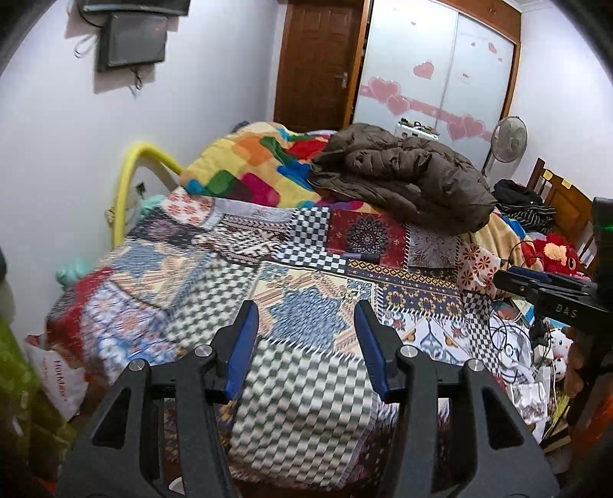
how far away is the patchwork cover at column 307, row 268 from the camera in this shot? about 47.6 centimetres
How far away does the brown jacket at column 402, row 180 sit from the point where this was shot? about 54.3 centimetres
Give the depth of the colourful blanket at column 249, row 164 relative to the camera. about 69.0 centimetres
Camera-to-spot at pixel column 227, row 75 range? about 144.7 centimetres
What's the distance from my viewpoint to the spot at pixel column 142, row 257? about 40.3 centimetres
